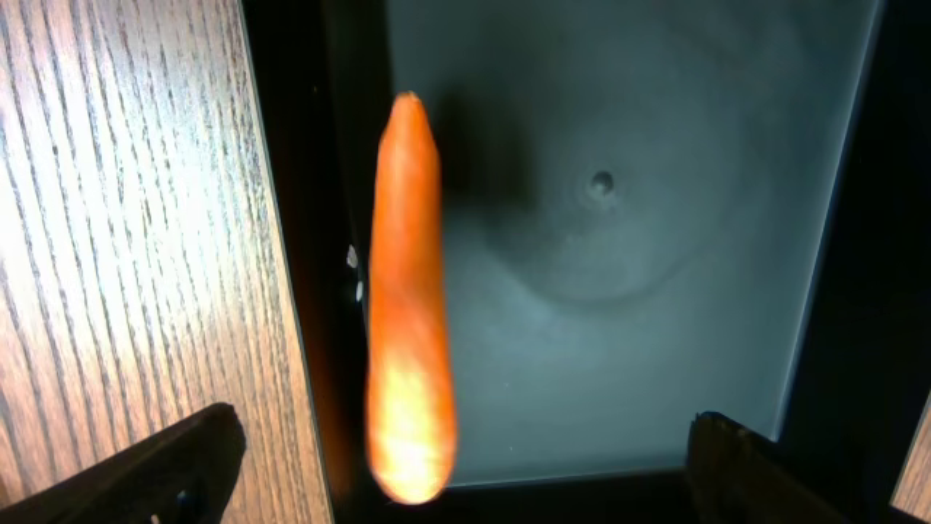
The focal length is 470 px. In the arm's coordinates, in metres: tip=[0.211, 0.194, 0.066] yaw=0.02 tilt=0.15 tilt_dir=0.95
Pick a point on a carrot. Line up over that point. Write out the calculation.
Carrot: pixel (409, 399)
Going straight down, the gripper lands at: (449, 323)
Offset right in the image ≈ -0.012 m
Offset up in the image ≈ -0.023 m
Image right, in the arm's axes = (cos(yaw), sin(yaw)) = (cos(0.02), sin(0.02)) = (1.000, 0.020)
Image up, in the arm's axes = (-sin(yaw), cos(yaw)) = (-0.020, 1.000)
Move = offset right × image right + offset up × image up = -0.012 × (1.000, 0.020) + (-0.023) × (-0.020, 1.000) = (-0.012, -0.023) m
New position = tip + move = (0.211, 0.194) + (-0.012, -0.023) = (0.199, 0.171) m
Distance to move = √((-0.012)² + (-0.023)²) = 0.026 m
Lined up to begin with (within 0.02 m)? 0.026 ≥ 0.02, so no
